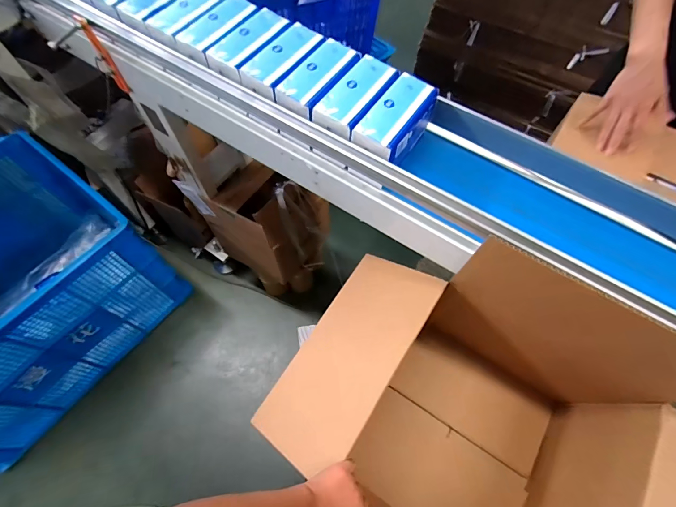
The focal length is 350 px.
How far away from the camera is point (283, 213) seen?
0.90 meters

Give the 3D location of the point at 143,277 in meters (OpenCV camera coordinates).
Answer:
(-0.620, 0.076, 1.120)

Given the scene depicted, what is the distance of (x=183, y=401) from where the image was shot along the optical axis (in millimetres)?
1234

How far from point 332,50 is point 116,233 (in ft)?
2.52

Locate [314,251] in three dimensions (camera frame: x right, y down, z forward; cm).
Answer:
(-8.0, -0.7, 119.8)

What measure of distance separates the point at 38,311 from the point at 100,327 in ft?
0.77

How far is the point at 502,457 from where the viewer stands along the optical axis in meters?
0.70

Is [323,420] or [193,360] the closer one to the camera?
[323,420]

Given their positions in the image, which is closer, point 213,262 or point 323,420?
point 323,420

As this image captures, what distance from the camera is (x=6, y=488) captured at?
1026 millimetres

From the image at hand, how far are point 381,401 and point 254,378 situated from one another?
0.60 metres

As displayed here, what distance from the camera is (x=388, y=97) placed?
0.49 m

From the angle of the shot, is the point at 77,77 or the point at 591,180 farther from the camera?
the point at 77,77

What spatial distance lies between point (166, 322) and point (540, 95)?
1.60 meters

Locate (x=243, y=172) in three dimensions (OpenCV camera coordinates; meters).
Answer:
(-0.308, -0.263, 1.143)

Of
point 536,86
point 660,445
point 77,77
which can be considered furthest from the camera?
point 536,86

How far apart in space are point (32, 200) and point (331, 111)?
151.7cm

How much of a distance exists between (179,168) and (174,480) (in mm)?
959

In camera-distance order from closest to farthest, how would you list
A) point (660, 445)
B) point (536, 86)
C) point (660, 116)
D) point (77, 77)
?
point (660, 445), point (660, 116), point (77, 77), point (536, 86)

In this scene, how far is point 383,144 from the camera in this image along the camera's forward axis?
0.46m

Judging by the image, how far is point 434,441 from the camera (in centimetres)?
74.0

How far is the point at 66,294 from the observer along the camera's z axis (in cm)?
91.7

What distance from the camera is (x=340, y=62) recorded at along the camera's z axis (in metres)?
0.52
